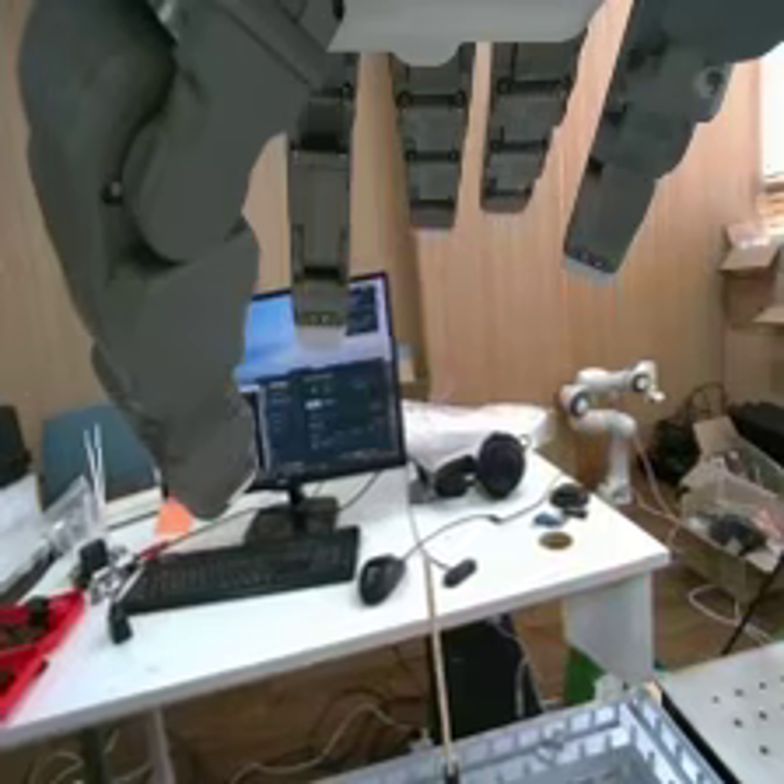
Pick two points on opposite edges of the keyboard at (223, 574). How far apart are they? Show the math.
Real span ≈ 42.5 cm
Edge pixels: (135, 587), (353, 555)
Span in the image = √((353 − 135)² + (587 − 555)²) = 220 px
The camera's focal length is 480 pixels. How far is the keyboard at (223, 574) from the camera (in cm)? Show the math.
Distance from the camera = focal length × real span ÷ span in the image = 480 × 42.5 ÷ 220 = 92.7 cm
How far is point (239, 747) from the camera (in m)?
1.606
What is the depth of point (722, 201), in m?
2.822
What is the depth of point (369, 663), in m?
1.871
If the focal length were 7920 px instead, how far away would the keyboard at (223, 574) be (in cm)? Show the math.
Distance from the camera = focal length × real span ÷ span in the image = 7920 × 42.5 ÷ 220 = 1530.0 cm
